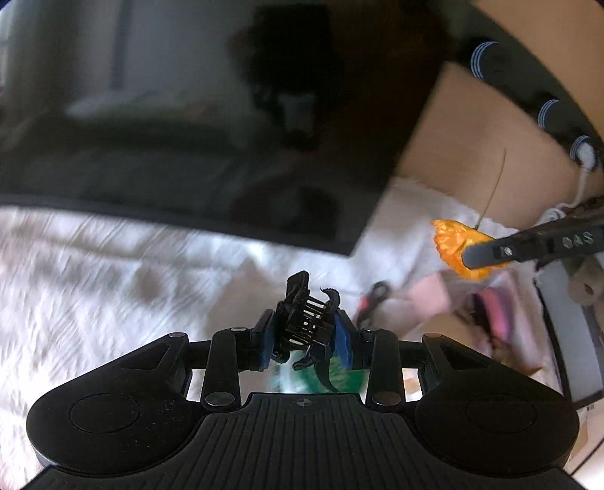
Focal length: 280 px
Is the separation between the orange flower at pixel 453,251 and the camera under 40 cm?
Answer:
yes
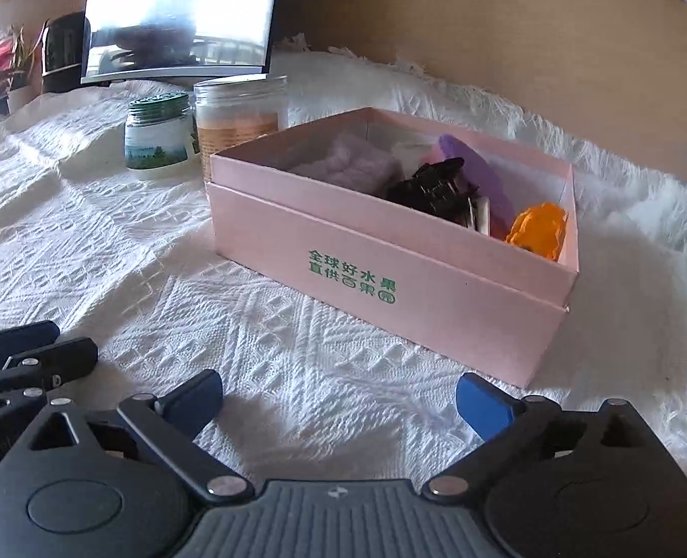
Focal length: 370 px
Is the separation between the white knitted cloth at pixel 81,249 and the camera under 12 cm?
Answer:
no
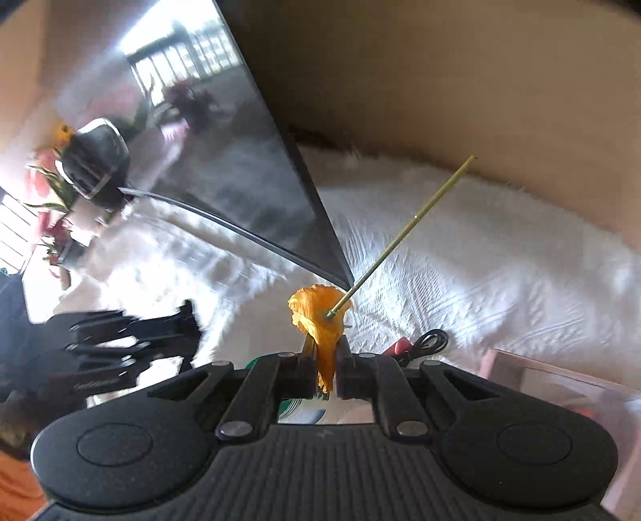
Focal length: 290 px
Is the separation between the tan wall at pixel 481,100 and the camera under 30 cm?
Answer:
yes
